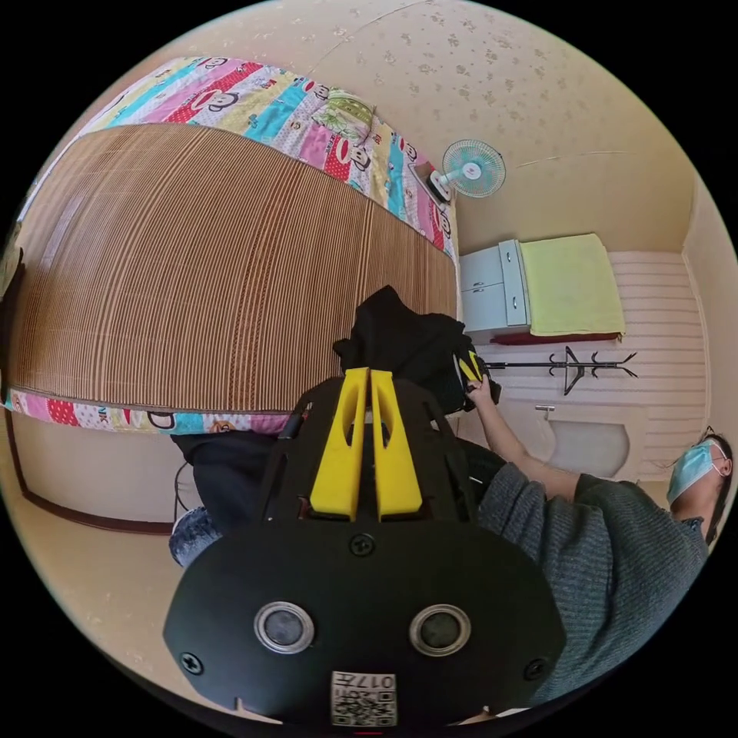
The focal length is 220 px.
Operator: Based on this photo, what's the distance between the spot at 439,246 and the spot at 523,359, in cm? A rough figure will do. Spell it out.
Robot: one hundred fifty-seven centimetres
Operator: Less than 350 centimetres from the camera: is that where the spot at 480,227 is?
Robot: yes
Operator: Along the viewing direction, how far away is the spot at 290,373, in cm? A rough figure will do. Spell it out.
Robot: fifty-two centimetres
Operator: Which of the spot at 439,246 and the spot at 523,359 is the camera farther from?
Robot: the spot at 523,359
